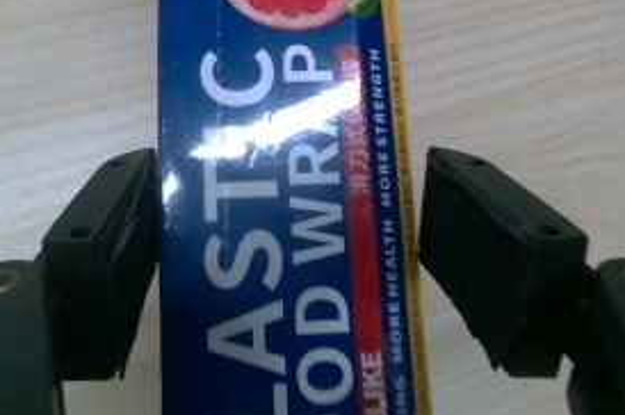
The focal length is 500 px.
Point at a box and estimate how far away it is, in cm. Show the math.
Position in the image: (274, 108)
Opposite edges: (156, 158), (407, 148)
Span in pixels = √((407 − 156)² + (158 − 148)²) = 251 px
Real span ≈ 4.6 cm
Depth = focal length × real span / span in pixels = 500 × 4.6 / 251 = 9.2 cm
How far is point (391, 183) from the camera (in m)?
0.091
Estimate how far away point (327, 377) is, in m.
0.083
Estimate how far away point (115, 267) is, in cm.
7.3
